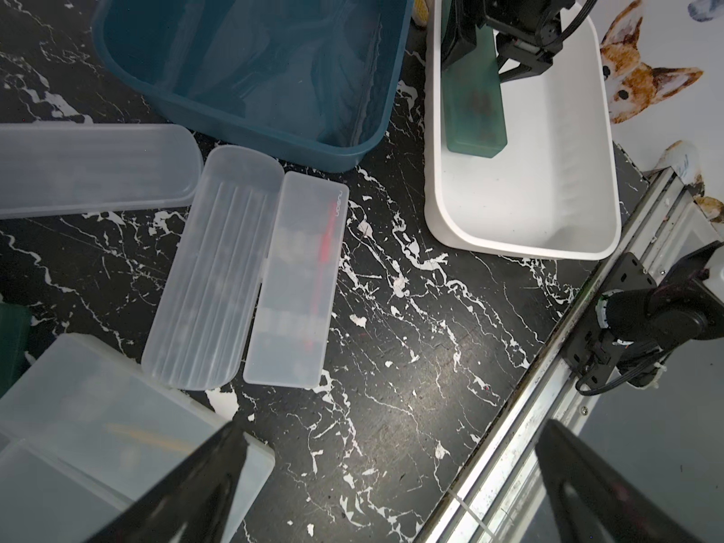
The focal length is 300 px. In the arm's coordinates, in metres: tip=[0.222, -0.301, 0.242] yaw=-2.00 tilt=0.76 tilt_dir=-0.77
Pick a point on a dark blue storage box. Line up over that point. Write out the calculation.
Dark blue storage box: pixel (252, 70)
Spot straight below the gripper: (326, 373)
Gap right in the image ≈ -0.098 m
Gap up in the image ≈ 0.304 m
Image right, in the arm's axes = (cos(yaw), sin(yaw)) = (cos(-2.00), sin(-2.00)) = (-0.416, -0.909)
Image up, in the arm's axes = (-sin(yaw), cos(yaw)) = (0.909, -0.416)
Move = gap right × image right + gap up × image up = -0.098 × (-0.416, -0.909) + 0.304 × (0.909, -0.416) = (0.317, -0.037) m
Goal = tip + move = (0.222, -0.301) + (0.317, -0.037) = (0.539, -0.338) m
Distance to move = √(0.317² + (-0.037)²) = 0.319 m
Lined up to begin with (within 0.02 m)? 0.319 ≥ 0.02, so no
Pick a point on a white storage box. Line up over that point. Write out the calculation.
White storage box: pixel (525, 202)
Spot straight below the gripper: (326, 373)
Gap right in the image ≈ 0.254 m
Gap up in the image ≈ 0.202 m
Image right, in the arm's axes = (cos(yaw), sin(yaw)) = (cos(-2.00), sin(-2.00)) = (-0.416, -0.909)
Image up, in the arm's axes = (-sin(yaw), cos(yaw)) = (0.909, -0.416)
Move = gap right × image right + gap up × image up = 0.254 × (-0.416, -0.909) + 0.202 × (0.909, -0.416) = (0.078, -0.315) m
Goal = tip + move = (0.222, -0.301) + (0.078, -0.315) = (0.300, -0.616) m
Distance to move = √(0.078² + (-0.315)²) = 0.325 m
Lined up to begin with (within 0.02 m)? 0.325 ≥ 0.02, so no
